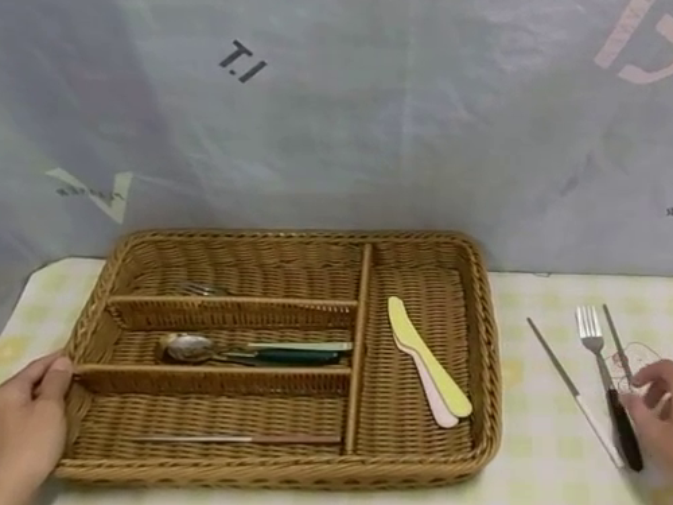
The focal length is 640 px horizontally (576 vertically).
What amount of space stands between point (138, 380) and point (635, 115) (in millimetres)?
522

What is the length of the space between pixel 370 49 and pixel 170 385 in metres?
0.40

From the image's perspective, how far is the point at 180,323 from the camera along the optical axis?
0.69 m

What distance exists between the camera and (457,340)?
65.7 cm

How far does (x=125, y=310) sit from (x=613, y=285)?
528 mm

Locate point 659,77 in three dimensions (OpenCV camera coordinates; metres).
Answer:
(0.246, -0.149, 0.454)

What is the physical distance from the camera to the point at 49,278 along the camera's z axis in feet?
2.56

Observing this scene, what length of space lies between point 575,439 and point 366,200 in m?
0.32

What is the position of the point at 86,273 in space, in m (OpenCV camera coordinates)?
(-0.286, 0.025, 0.790)

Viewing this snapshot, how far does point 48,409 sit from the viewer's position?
1.844ft

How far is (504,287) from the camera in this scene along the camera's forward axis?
2.350ft

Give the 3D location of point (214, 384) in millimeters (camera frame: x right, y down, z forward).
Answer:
(-114, 140, 639)

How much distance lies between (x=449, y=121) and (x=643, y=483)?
0.39 metres

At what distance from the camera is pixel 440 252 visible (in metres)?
0.71

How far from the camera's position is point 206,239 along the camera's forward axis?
744mm

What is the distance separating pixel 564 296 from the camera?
2.278ft

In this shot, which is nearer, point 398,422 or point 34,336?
point 398,422

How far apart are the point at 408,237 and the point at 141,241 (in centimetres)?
29.8

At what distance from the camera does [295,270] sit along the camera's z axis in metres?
0.74
